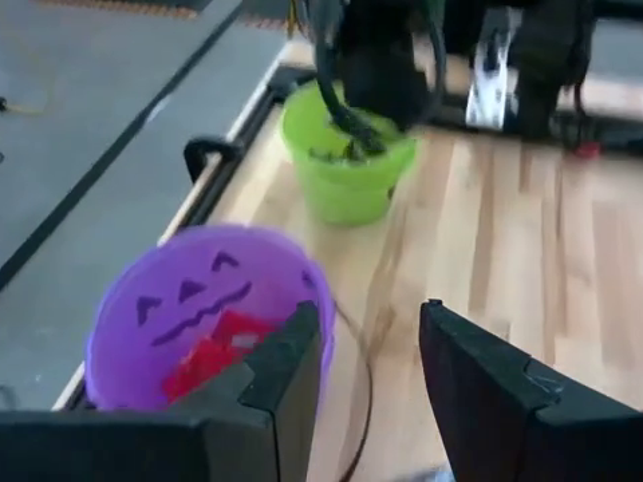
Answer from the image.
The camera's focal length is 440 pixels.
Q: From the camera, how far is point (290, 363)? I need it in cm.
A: The range from the camera to point (290, 363) is 7 cm.
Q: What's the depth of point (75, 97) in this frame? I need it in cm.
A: Point (75, 97) has a depth from the camera of 220 cm.
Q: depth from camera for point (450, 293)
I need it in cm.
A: The z-distance from the camera to point (450, 293) is 46 cm.
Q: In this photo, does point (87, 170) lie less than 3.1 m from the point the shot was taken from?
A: Yes.
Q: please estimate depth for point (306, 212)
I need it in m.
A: The distance between the lens and point (306, 212) is 0.54 m.
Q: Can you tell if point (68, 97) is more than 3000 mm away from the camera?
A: No.
